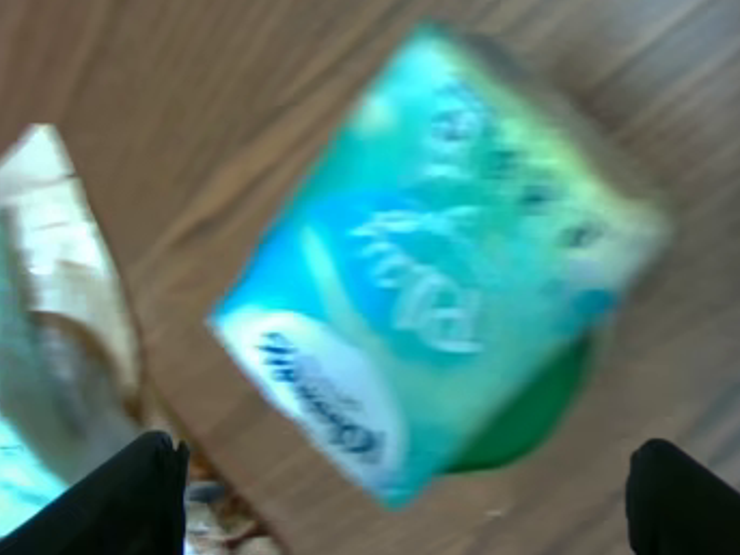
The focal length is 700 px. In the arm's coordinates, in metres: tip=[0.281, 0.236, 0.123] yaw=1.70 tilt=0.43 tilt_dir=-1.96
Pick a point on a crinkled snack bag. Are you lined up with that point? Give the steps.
Crinkled snack bag: at (471, 227)
Going straight down, the gripper lands at: (473, 402)
Gap right in the picture ≈ -0.001 m
Gap up in the picture ≈ 0.028 m
Picture right, in the arm's axes = (cos(yaw), sin(yaw)) = (cos(1.70), sin(1.70)) = (-0.129, 0.992)
Picture up, in the arm's axes = (-sin(yaw), cos(yaw)) = (-0.992, -0.129)
Move = gap right · picture right + gap up · picture up = -0.001 · (-0.129, 0.992) + 0.028 · (-0.992, -0.129) = (-0.028, -0.005) m
New position = tip + move = (0.281, 0.236) + (-0.028, -0.005) = (0.253, 0.231) m
Length of the move = √((-0.028)² + (-0.005)²) = 0.028 m
Lined up (within 0.02 m)? 0.028 ≥ 0.02, so no
